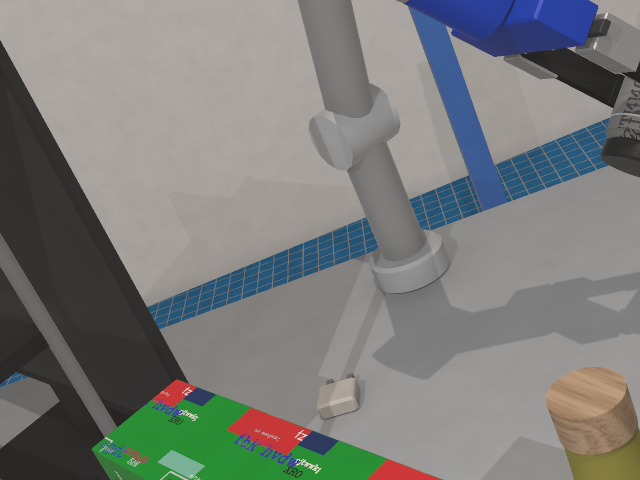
Determine the physical width of the plug. Report lengths in centimetres. Roughly is fine. Answer in JSON.
Answer: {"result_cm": 4}
